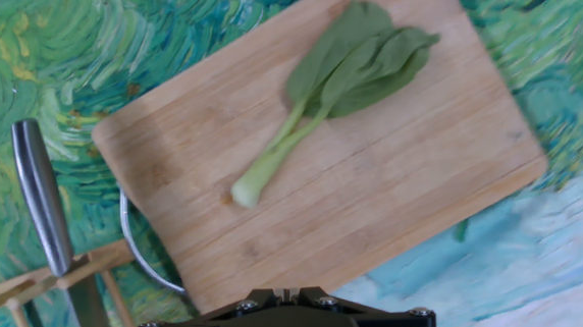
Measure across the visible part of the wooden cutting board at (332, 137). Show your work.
Real size ≈ 32.4 cm
Opposite edges: (159, 235), (484, 52)
Size in the image = √((484 - 159)² + (235 - 52)²) = 373 px
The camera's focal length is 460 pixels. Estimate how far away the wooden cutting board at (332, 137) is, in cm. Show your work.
Distance from the camera = focal length · real size / size in the image = 460 · 32.4 / 373 = 40.0 cm
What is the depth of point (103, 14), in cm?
41.4
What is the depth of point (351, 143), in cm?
40.1
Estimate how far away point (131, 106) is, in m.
0.41
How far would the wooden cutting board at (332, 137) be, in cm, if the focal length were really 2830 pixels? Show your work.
Distance from the camera = focal length · real size / size in the image = 2830 · 32.4 / 373 = 245.8 cm
